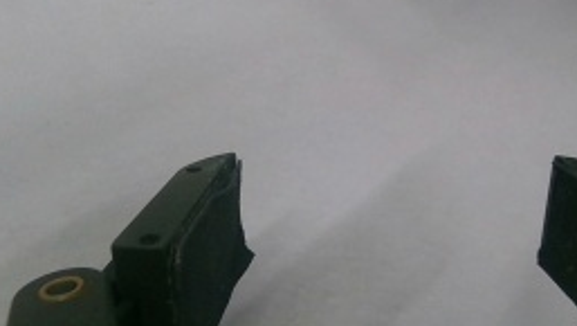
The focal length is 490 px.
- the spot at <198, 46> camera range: 15.6 cm
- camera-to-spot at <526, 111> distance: 15.8 cm
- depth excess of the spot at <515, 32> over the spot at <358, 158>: 3.5 cm
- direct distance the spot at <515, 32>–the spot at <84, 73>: 14.8 cm
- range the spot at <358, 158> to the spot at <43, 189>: 8.2 cm
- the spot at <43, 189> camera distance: 12.7 cm
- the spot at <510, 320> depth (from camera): 12.1 cm
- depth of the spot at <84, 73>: 14.6 cm
